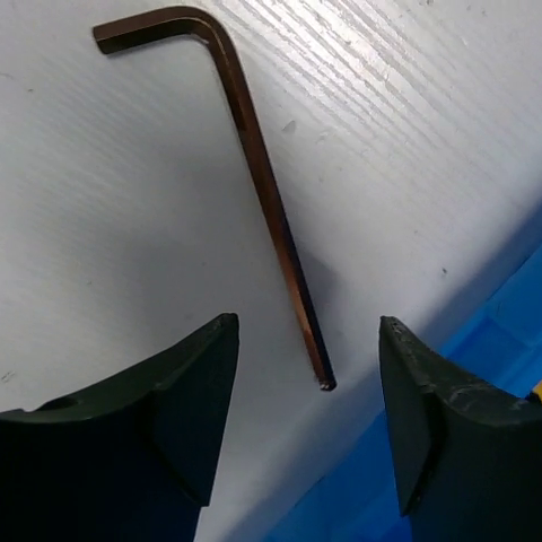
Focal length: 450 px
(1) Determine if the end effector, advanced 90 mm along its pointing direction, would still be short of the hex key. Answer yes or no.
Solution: No.
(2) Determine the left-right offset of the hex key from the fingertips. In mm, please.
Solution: 59 mm left.
